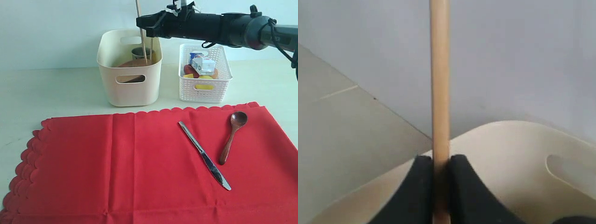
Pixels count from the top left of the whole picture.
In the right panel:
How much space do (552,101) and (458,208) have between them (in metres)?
0.23

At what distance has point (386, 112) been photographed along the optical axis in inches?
26.12

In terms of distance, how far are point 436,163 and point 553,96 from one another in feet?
0.70

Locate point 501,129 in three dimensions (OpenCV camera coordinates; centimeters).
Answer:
(5.7, 1.8, 31.5)

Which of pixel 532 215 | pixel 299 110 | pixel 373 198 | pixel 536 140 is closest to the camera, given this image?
pixel 373 198

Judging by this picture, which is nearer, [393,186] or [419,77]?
[393,186]

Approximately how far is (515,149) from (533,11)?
141mm

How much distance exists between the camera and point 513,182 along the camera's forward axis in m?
0.33

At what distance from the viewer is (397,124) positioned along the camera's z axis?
0.62 meters

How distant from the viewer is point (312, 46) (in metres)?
1.09

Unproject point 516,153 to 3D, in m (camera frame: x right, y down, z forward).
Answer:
(0.073, 0.044, 0.322)

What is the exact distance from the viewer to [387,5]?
0.50m

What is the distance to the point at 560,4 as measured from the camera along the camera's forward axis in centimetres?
25.0

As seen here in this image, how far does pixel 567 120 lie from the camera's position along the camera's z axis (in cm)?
29.0

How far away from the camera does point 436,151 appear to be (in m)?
0.11

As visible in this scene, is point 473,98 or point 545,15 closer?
point 545,15

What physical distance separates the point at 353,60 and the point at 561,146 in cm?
61.3
